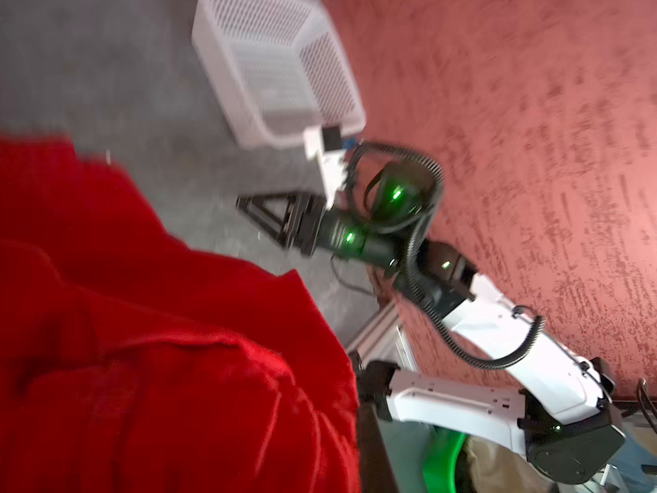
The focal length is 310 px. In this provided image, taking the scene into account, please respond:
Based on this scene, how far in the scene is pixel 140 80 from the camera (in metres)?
0.48

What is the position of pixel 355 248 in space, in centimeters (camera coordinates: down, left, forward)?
(0.2, -3.4, 37.7)

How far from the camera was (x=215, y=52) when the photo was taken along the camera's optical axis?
0.51 m

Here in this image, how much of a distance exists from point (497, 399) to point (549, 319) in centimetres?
32.7

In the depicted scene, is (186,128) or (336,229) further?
(186,128)

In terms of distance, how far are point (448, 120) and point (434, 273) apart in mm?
425

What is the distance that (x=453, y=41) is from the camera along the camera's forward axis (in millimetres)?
593

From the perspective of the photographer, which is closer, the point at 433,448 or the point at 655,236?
the point at 655,236

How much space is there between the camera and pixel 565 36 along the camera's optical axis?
0.49m

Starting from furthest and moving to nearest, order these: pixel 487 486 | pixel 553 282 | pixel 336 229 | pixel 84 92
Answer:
pixel 487 486
pixel 553 282
pixel 84 92
pixel 336 229

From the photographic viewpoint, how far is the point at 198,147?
52.5 cm

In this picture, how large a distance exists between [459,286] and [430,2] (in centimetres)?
55.6

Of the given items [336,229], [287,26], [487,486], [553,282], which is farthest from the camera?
[487,486]

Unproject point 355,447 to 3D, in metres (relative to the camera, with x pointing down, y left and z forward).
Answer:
(0.047, -0.007, 0.077)

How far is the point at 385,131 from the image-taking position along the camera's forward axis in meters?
0.73

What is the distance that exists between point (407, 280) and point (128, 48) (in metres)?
0.51

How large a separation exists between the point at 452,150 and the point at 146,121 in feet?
1.83

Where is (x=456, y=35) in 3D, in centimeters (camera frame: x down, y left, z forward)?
(-38.5, -25.1, 58.7)

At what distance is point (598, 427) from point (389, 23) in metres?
0.73

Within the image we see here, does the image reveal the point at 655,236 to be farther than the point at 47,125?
Yes

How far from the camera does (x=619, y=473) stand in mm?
503

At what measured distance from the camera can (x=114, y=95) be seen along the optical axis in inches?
17.76

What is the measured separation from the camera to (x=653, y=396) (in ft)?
1.81
